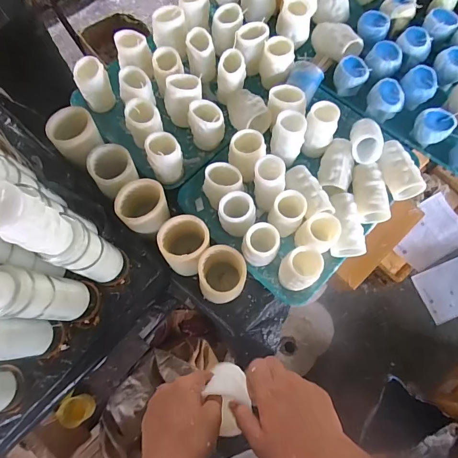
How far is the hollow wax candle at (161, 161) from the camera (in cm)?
71.0
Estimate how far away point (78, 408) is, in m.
0.91
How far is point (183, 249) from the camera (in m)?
0.61
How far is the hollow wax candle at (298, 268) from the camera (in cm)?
63.4
